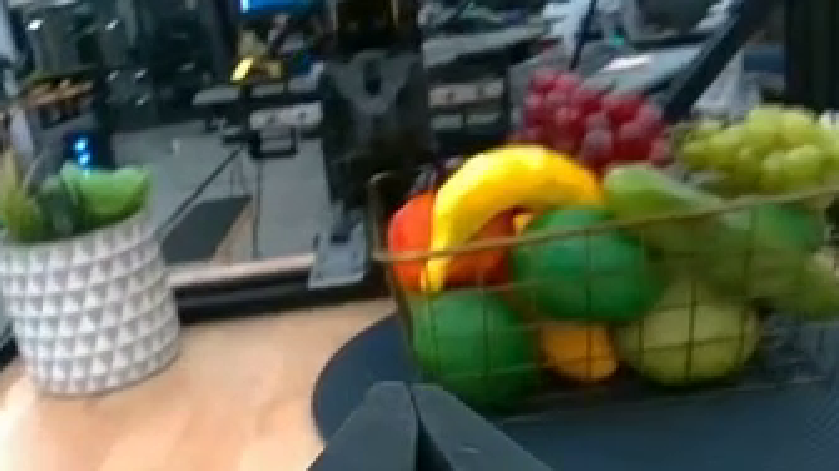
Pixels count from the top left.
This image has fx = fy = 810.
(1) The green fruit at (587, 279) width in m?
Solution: About 0.073 metres
